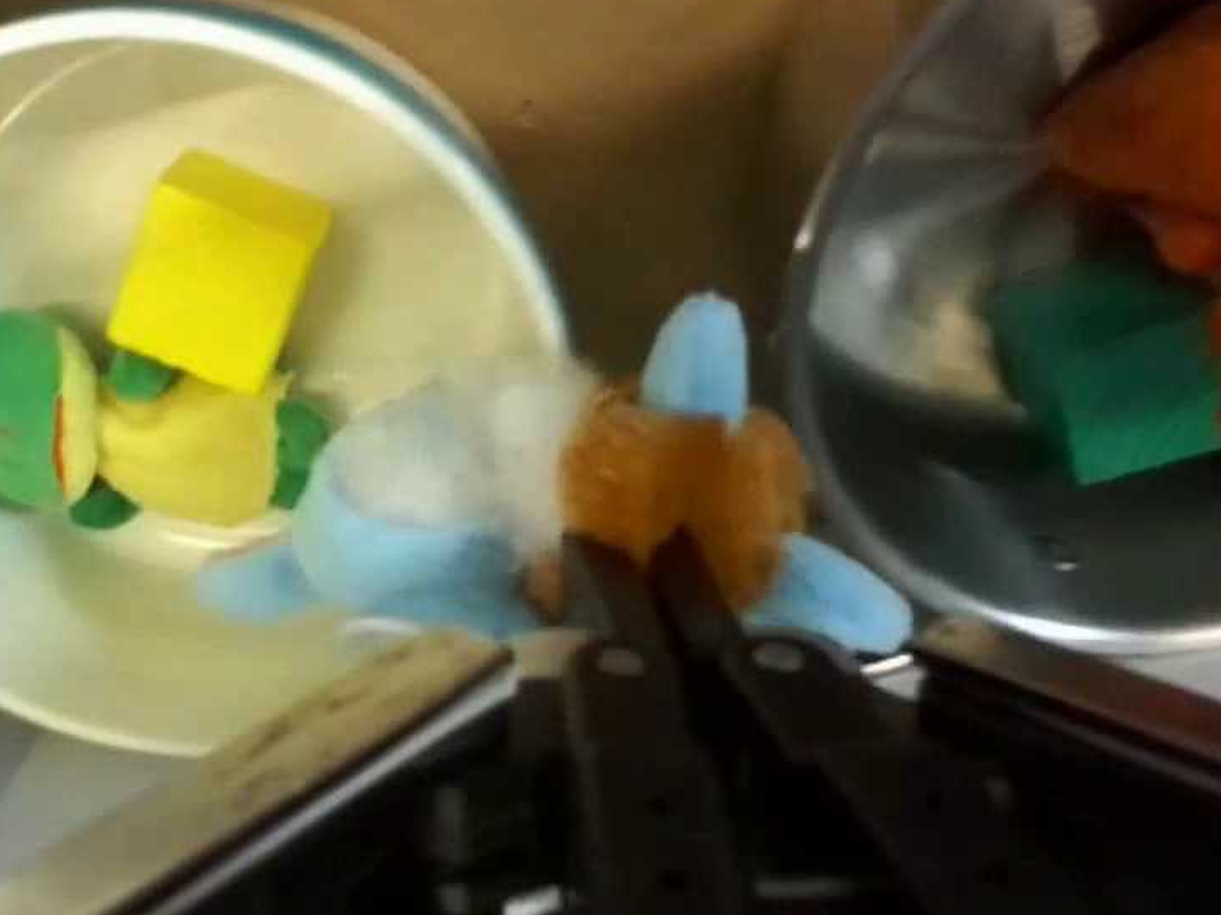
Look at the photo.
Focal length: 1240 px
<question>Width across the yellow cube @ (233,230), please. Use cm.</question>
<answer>about 2.7 centimeters</answer>
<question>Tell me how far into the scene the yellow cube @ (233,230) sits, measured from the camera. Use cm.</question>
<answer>about 19.8 centimeters</answer>
